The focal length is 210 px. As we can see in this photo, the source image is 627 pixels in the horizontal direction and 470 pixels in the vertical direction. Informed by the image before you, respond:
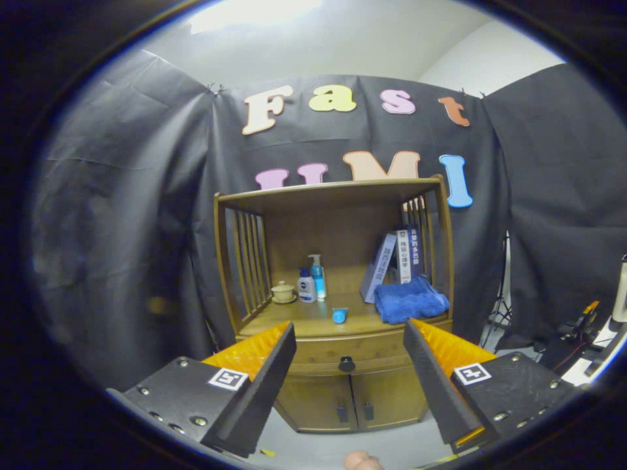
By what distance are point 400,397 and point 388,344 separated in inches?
10.49

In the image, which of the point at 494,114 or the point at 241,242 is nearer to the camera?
the point at 241,242

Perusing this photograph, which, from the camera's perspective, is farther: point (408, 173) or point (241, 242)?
point (408, 173)

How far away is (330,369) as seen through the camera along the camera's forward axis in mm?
427

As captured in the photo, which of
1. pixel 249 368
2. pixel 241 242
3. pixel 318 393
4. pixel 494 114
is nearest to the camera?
pixel 249 368

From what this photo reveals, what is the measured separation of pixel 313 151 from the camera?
2.886 feet

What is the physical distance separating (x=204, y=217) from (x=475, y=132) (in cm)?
153.5

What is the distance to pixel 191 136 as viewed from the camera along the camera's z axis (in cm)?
81.6

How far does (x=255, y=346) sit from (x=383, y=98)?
127.1cm

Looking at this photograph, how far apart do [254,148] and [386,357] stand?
1044 mm

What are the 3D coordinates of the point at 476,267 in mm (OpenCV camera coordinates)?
(807, 182, 832)

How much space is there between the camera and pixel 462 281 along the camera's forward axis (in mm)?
835

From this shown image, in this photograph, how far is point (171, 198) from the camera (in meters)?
0.723

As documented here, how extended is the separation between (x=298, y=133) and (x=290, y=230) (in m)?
0.520

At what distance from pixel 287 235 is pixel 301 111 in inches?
28.00

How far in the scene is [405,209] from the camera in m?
0.751

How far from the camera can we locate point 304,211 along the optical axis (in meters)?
0.812

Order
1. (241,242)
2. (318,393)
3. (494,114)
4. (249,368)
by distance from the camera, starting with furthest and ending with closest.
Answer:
(494,114)
(241,242)
(318,393)
(249,368)

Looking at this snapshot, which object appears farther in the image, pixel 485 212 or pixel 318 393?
pixel 485 212

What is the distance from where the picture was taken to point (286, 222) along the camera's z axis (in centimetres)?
83.1

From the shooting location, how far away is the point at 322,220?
818 millimetres

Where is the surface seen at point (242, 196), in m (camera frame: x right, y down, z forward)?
(-0.172, -0.106, 0.487)

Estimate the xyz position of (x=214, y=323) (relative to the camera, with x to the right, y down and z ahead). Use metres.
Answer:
(-0.467, 0.442, 0.816)
